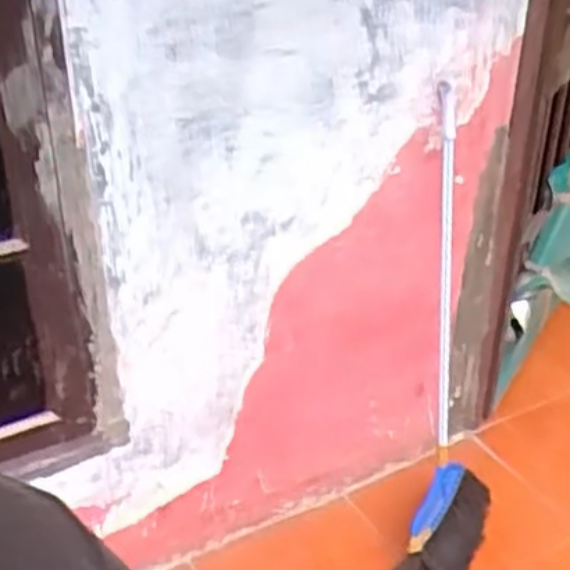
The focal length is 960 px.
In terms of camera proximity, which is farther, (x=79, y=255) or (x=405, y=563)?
(x=405, y=563)

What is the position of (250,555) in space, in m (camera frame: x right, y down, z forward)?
(-0.071, 0.560, 1.956)

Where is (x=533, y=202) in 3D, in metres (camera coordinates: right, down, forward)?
(0.509, -0.169, 1.952)

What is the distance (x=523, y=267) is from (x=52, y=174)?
1086 millimetres

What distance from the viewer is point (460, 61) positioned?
1.626 metres

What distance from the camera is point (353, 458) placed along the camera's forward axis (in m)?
2.009

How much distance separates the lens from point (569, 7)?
1.733m

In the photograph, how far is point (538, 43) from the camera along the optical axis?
177.0cm

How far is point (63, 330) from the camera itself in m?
1.468

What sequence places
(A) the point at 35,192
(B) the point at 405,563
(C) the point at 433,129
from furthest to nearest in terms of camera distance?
(B) the point at 405,563 > (C) the point at 433,129 > (A) the point at 35,192

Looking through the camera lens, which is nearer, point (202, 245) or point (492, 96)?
point (202, 245)

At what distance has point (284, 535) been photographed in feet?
6.513

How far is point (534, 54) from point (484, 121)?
16.7 cm

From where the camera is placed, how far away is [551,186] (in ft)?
6.796

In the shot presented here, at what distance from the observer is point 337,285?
67.52 inches

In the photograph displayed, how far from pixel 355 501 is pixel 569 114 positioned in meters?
0.941

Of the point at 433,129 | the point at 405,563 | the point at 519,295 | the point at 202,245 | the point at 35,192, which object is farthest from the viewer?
the point at 519,295

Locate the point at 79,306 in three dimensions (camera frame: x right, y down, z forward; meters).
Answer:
(-0.307, 0.034, 1.474)

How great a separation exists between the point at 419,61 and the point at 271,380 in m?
0.617

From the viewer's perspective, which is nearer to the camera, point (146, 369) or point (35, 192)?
point (35, 192)

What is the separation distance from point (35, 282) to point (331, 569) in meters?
0.893

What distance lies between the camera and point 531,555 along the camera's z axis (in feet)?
6.480

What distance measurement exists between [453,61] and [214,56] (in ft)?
1.559
